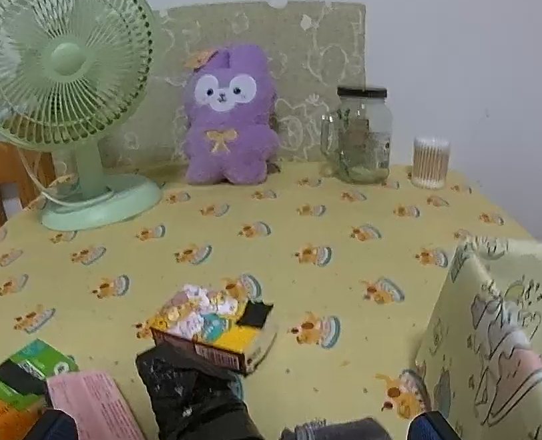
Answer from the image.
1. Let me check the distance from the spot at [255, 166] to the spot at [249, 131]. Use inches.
2.0 inches
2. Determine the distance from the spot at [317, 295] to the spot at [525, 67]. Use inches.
24.9 inches
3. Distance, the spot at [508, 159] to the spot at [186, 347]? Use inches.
27.7 inches
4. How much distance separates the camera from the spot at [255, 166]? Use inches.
23.2 inches
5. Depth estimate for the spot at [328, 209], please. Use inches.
19.7 inches
